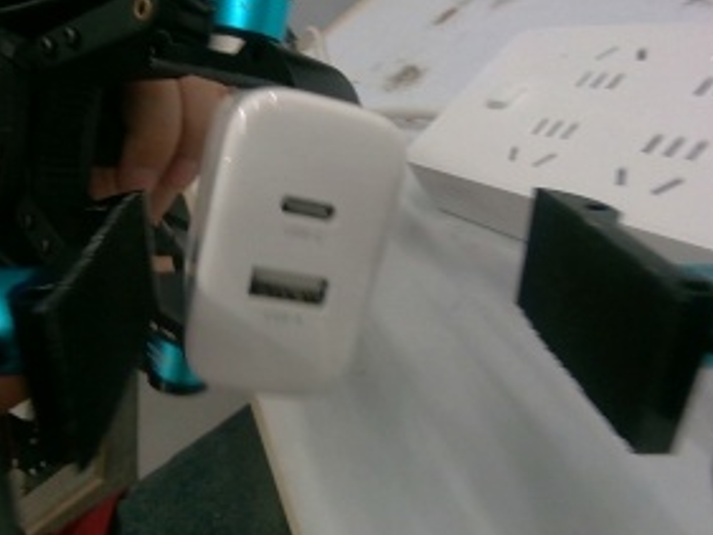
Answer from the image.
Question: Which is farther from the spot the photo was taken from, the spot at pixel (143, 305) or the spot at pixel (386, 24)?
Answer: spot at pixel (386, 24)

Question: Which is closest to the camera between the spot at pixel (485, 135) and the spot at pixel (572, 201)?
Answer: spot at pixel (572, 201)

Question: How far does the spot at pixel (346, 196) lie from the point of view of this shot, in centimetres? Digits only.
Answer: 10.7

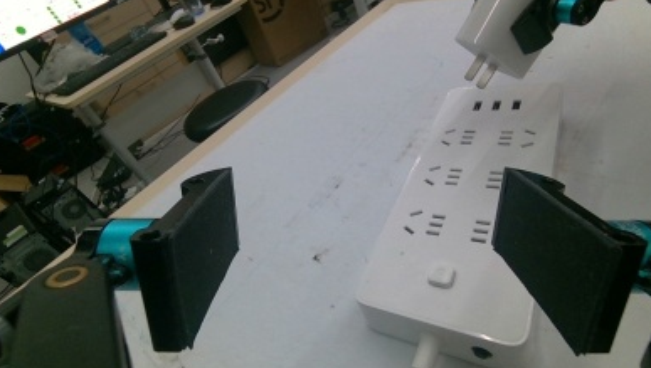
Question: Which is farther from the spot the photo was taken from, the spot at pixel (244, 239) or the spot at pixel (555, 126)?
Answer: spot at pixel (244, 239)

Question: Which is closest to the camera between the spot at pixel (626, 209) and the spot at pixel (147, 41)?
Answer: spot at pixel (626, 209)

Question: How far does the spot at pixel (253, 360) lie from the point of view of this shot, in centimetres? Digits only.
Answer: 22.4

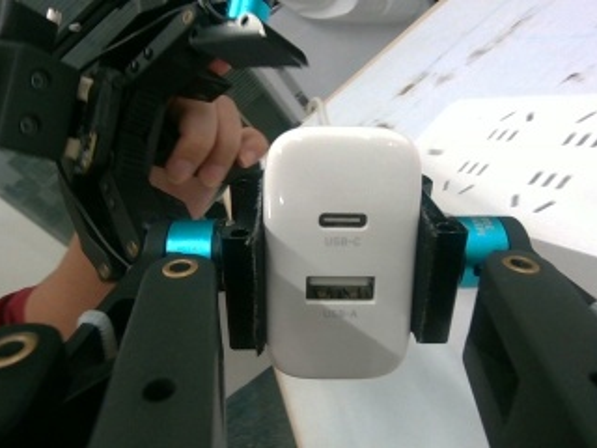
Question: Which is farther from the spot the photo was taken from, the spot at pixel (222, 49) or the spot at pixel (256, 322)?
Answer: spot at pixel (222, 49)

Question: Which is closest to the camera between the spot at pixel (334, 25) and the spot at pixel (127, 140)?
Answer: spot at pixel (127, 140)

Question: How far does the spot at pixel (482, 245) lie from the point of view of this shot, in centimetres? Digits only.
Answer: 8.8

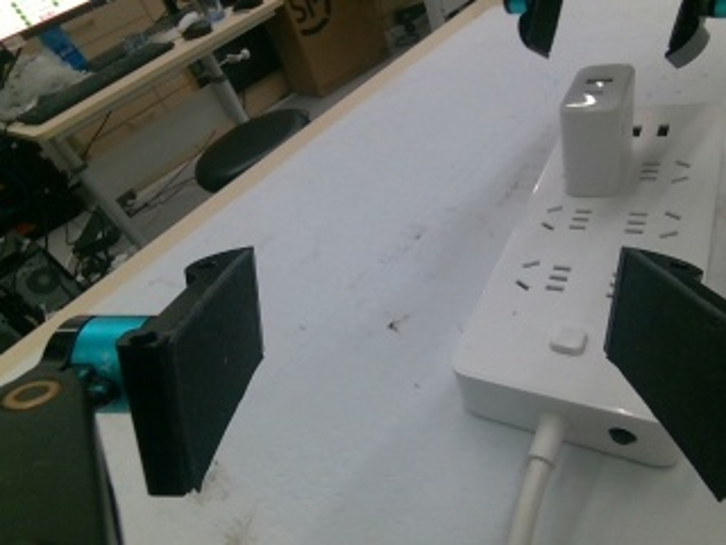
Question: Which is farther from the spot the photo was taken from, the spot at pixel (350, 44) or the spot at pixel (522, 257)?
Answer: spot at pixel (350, 44)

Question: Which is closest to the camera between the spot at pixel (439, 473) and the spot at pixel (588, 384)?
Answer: spot at pixel (588, 384)

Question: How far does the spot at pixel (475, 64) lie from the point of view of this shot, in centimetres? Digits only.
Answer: 50.5

